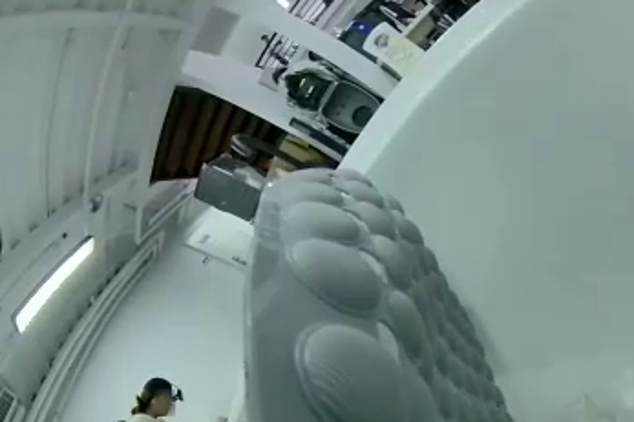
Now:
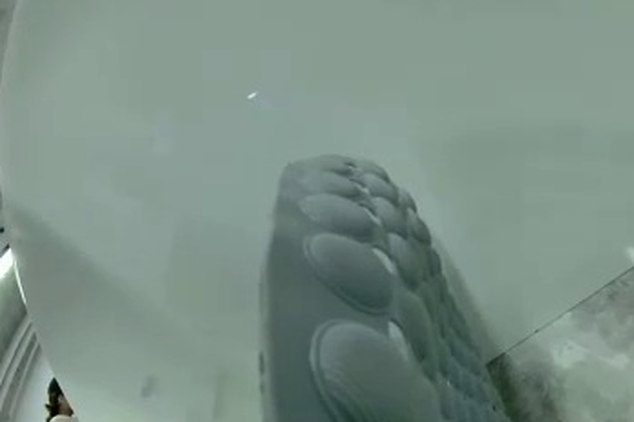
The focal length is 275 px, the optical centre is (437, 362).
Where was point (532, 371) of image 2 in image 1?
[610, 410]
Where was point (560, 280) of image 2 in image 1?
[630, 352]
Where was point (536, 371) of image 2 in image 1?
[612, 410]
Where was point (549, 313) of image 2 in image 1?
[621, 372]
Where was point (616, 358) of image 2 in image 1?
out of view
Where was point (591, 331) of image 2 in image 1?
out of view
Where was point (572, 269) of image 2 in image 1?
out of view
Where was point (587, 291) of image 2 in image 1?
out of view
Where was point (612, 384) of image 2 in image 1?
out of view
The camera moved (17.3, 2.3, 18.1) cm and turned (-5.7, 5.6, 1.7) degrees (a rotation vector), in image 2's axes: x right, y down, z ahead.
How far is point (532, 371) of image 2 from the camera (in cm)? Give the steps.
Same point in image 1: (610, 410)
Lens distortion: too large to triangulate
Depth ≈ 35.8 cm
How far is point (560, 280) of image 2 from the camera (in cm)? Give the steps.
Same point in image 1: (630, 352)
Lens distortion: too large to triangulate
Depth ≈ 31.8 cm
